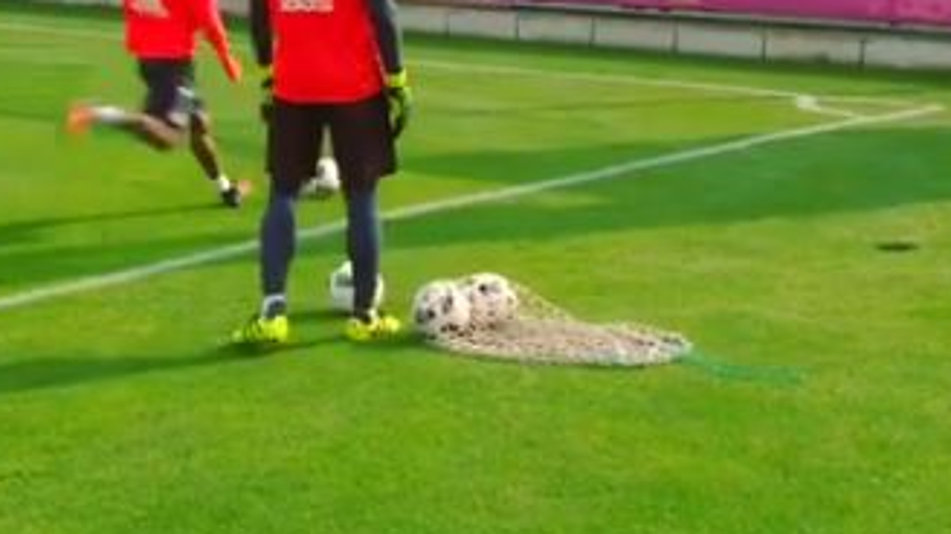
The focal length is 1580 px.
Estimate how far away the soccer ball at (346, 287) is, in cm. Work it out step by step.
Edges: (327, 287), (385, 287)
Real size ~ 23.6 cm
Size in the image = 385 - 327 = 58 px
Distance from the camera = focal length * real size / size in the image = 1580 * 23.6 / 58 = 642.9 cm
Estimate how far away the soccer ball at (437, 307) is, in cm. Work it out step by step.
Edges: (411, 307), (471, 307)
Real size ~ 23.0 cm
Size in the image = 471 - 411 = 60 px
Distance from the camera = focal length * real size / size in the image = 1580 * 23.0 / 60 = 605.7 cm
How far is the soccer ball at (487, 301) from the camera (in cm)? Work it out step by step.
Edges: (468, 297), (518, 297)
Real size ~ 19.7 cm
Size in the image = 518 - 468 = 50 px
Distance from the camera = focal length * real size / size in the image = 1580 * 19.7 / 50 = 622.5 cm
